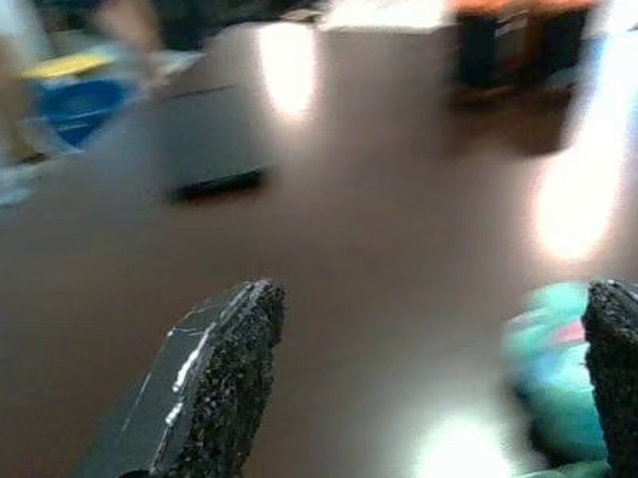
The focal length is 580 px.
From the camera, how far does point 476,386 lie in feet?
0.861

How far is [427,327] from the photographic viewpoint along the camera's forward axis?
0.975ft

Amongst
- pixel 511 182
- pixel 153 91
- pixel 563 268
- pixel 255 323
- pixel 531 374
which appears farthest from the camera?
pixel 153 91

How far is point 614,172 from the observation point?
1.292 feet

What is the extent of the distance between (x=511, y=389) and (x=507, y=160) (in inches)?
8.57

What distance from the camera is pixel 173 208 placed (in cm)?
43.3

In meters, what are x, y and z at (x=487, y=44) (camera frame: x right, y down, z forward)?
(0.148, -0.171, 0.501)

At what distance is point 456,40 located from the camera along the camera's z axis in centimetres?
50.8

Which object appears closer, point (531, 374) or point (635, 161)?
point (531, 374)

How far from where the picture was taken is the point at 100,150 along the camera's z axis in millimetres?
527

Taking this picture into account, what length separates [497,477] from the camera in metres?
0.226

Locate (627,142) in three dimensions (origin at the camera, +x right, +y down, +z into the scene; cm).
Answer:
(23.4, -7.3, 42.3)

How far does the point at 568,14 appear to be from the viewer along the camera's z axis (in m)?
0.481

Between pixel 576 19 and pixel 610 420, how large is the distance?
480 mm

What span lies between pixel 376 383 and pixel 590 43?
1.293ft

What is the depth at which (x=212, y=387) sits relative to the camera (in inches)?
3.17

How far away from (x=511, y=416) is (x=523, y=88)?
36.6 centimetres

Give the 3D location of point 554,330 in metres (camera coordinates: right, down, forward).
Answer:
(0.100, 0.040, 0.241)

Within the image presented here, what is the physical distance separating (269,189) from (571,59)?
0.981 ft

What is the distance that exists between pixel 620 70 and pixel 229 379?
0.562 meters

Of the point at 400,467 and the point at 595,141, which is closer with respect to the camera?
the point at 400,467

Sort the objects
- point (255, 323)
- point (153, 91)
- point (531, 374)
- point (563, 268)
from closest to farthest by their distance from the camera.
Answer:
1. point (255, 323)
2. point (531, 374)
3. point (563, 268)
4. point (153, 91)

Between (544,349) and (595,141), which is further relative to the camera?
(595,141)
